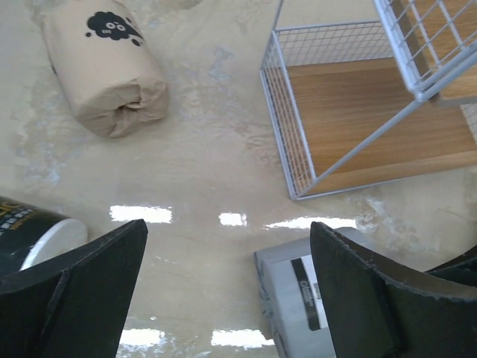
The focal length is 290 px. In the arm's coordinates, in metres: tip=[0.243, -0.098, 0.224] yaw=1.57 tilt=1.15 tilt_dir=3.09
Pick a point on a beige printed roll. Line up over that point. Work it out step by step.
Beige printed roll: pixel (104, 71)
Where the gripper would land: (214, 253)
Gap right in the image: about -0.117 m
Gap up in the image: about 0.168 m
Image right, in the arm's axes = (cos(yaw), sin(yaw)) = (cos(1.57), sin(1.57)) = (0.001, 1.000)
Image up, in the arm's axes = (-sin(yaw), cos(yaw)) = (-1.000, 0.001)
Move = gap right * image right + gap up * image up = -0.117 * (0.001, 1.000) + 0.168 * (-1.000, 0.001) = (-0.168, -0.117) m
Goal = tip + move = (0.243, -0.098) + (-0.168, -0.117) = (0.075, -0.215) m
Distance to move = sqrt((-0.168)^2 + (-0.117)^2) = 0.205 m
Lined up before moving (within 0.02 m)? 0.205 >= 0.02, so no
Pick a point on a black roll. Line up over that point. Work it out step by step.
Black roll: pixel (30, 236)
Where the gripper would land: (214, 253)
Gap right in the image: about -0.158 m
Gap up in the image: about 0.006 m
Image right, in the arm's axes = (cos(yaw), sin(yaw)) = (cos(1.57), sin(1.57)) = (0.001, 1.000)
Image up, in the arm's axes = (-sin(yaw), cos(yaw)) = (-1.000, 0.001)
Move = gap right * image right + gap up * image up = -0.158 * (0.001, 1.000) + 0.006 * (-1.000, 0.001) = (-0.006, -0.158) m
Goal = tip + move = (0.243, -0.098) + (-0.006, -0.158) = (0.237, -0.256) m
Distance to move = sqrt((-0.006)^2 + (-0.158)^2) = 0.158 m
Lined up before moving (within 0.02 m)? 0.158 >= 0.02, so no
